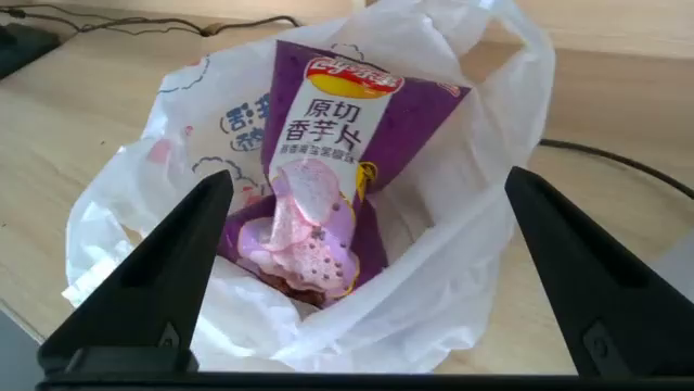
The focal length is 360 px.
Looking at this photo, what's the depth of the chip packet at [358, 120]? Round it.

around 0.22 m

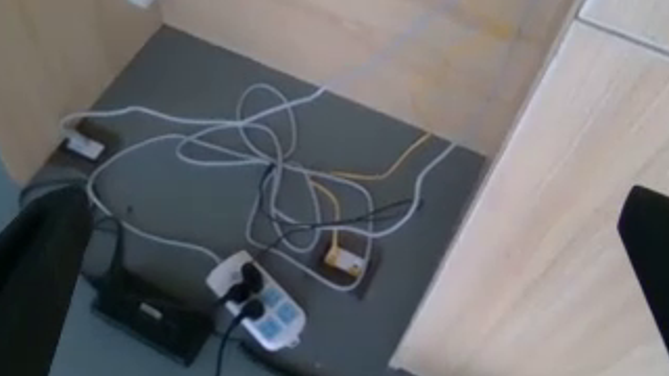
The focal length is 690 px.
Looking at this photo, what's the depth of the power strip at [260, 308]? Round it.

around 1.05 m

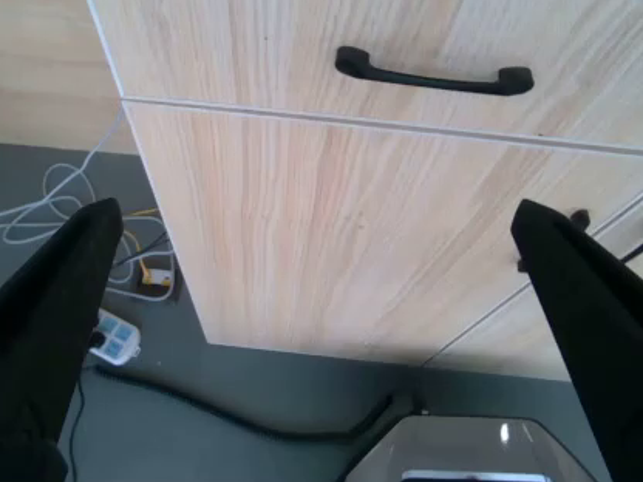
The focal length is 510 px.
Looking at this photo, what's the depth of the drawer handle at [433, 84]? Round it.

around 0.33 m

